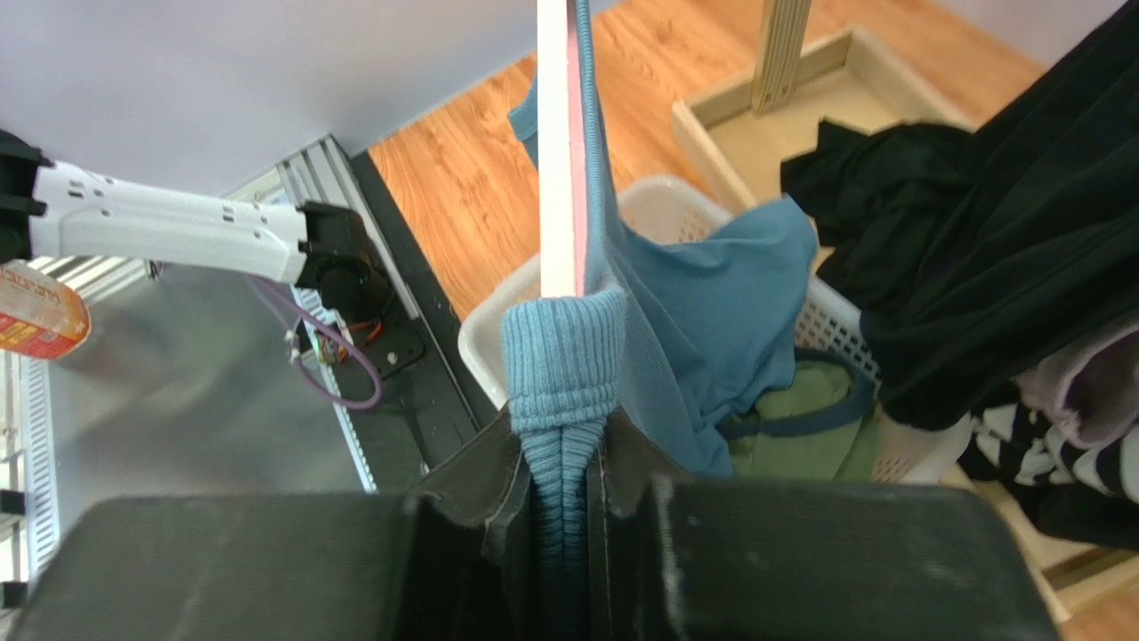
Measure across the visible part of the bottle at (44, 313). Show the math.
Real size ≈ 10.5 cm
Edges: (44, 275), (44, 358)
Size in pixels = 358 − 275 = 83 px
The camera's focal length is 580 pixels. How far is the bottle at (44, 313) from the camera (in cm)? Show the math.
Depth = focal length × real size / size in pixels = 580 × 10.5 / 83 = 73.4 cm
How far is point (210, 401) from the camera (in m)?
0.67
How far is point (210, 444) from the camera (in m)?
0.65
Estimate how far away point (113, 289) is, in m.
0.79
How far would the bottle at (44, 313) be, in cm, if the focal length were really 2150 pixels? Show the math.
Depth = focal length × real size / size in pixels = 2150 × 10.5 / 83 = 272.0 cm
